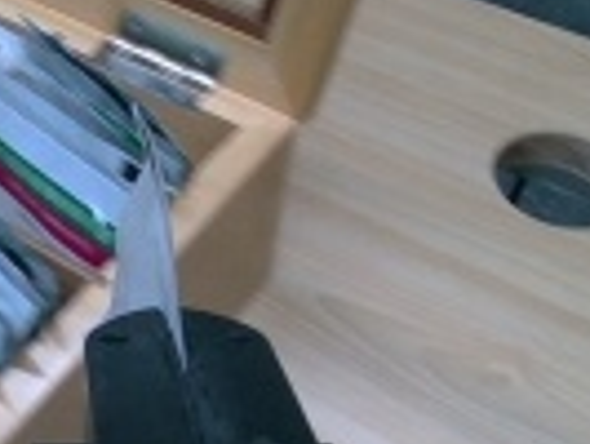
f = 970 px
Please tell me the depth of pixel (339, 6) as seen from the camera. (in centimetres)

28.0cm

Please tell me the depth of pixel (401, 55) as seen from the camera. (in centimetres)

42.7cm

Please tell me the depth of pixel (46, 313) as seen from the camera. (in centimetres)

22.6cm

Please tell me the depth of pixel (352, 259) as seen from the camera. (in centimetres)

35.1cm

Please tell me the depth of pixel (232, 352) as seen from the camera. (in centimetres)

10.6cm

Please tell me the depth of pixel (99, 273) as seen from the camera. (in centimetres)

24.1cm

